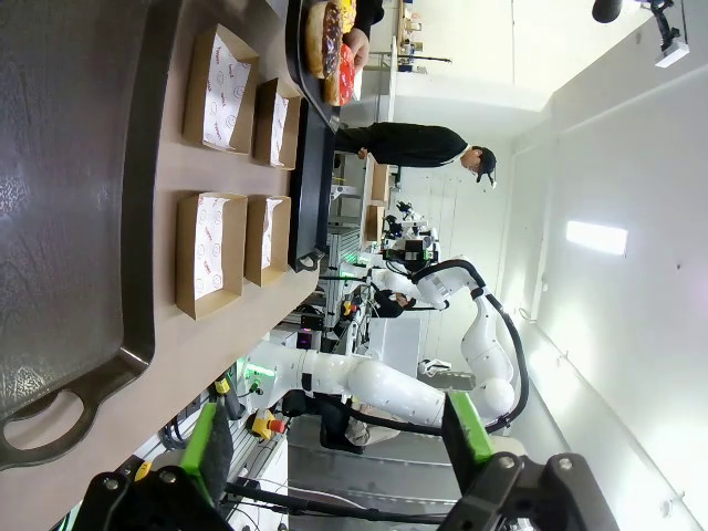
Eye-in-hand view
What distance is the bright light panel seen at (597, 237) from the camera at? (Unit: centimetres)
281.3cm

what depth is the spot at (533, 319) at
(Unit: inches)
152.1in

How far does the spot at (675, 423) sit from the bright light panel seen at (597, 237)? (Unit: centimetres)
166.3cm

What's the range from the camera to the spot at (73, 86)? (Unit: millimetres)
233mm

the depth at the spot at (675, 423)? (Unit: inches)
63.8in

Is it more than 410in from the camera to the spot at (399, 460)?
no

